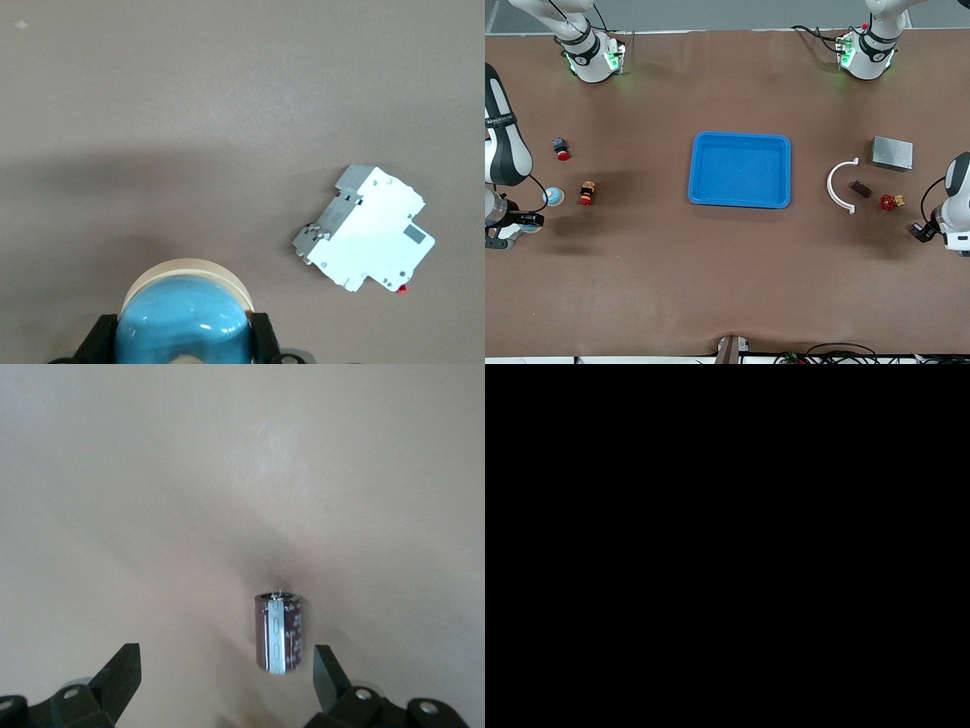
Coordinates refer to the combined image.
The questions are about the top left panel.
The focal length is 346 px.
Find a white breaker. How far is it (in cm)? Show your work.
Location: (364, 228)
Edges: (336, 283), (404, 183)
Size in pixels = √((404 - 336)² + (283 - 183)²) = 121 px
Physical size ≈ 7.7 cm
Distance from the camera = focal length × physical size / size in pixels = 346 × 7.7 / 121 = 22.0 cm
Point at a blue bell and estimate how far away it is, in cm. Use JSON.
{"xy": [184, 341], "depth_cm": 12.6}
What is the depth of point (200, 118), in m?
0.238
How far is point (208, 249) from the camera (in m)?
0.254
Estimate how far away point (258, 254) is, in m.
0.256
